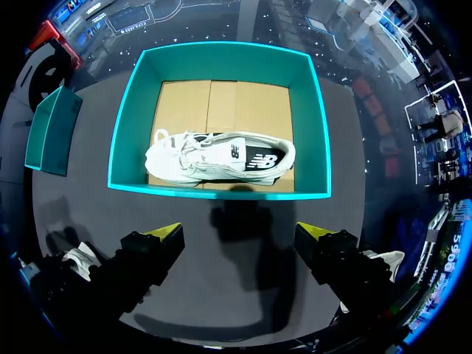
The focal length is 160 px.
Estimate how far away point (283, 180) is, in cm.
35.6
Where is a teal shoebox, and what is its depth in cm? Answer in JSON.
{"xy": [202, 60], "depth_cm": 28.7}
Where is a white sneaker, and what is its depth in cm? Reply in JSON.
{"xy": [187, 158], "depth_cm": 25.6}
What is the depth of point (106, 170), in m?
0.325
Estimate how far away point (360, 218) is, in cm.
36.9
